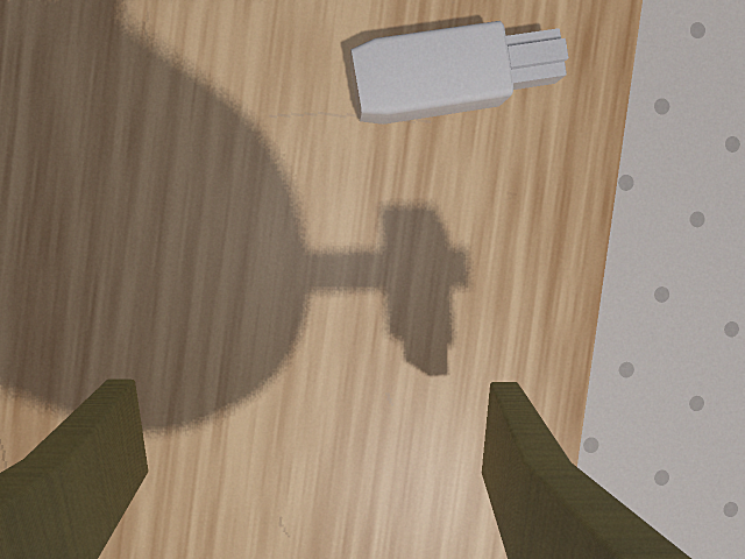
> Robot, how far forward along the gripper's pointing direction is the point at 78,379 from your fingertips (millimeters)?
27 millimeters
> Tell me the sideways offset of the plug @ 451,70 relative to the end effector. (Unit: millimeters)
right: 31 millimeters
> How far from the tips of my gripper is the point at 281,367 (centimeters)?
3.4 centimeters
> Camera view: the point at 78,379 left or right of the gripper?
left
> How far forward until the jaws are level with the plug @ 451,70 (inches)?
1.8 inches
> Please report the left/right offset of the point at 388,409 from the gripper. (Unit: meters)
right: 0.016 meters
